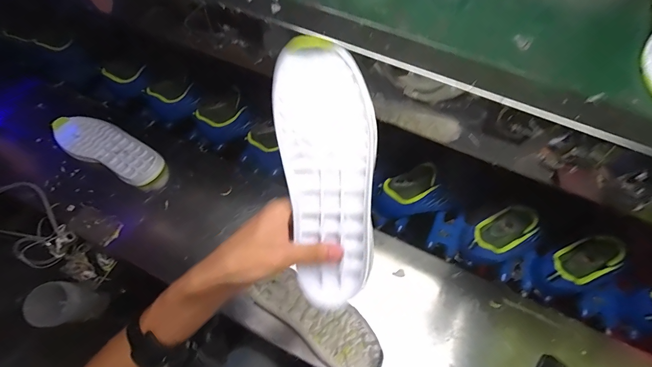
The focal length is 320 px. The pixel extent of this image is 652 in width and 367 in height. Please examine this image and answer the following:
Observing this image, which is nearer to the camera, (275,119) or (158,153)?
(275,119)

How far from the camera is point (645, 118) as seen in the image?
28.2 cm

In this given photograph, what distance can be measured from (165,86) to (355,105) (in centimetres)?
53.0

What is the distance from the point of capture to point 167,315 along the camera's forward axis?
1.037 feet

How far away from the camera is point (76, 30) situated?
730 millimetres

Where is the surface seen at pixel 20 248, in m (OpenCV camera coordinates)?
(-0.573, 0.121, 0.593)

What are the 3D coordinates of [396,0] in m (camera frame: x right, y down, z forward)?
(0.082, -0.213, 0.368)

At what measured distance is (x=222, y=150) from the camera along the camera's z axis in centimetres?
70.1

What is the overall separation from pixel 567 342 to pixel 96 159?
2.962 ft

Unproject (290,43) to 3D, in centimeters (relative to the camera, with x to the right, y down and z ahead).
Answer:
(-3.0, -12.0, 27.0)

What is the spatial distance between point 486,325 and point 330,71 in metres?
0.475

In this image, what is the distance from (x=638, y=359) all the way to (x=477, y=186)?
13.76 inches

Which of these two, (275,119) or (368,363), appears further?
(368,363)

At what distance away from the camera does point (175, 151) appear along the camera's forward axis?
652 millimetres

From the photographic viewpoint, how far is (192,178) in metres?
0.632

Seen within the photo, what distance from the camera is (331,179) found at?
0.990ft

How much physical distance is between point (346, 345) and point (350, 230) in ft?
0.880

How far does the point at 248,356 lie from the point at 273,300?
6.86 inches

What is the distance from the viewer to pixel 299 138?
0.305 m

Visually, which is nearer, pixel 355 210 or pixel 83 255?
pixel 355 210

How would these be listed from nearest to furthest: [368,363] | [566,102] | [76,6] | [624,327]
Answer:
[566,102] < [368,363] < [624,327] < [76,6]

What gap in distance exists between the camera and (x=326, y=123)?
0.300 m

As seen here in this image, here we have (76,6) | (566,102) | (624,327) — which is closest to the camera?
(566,102)
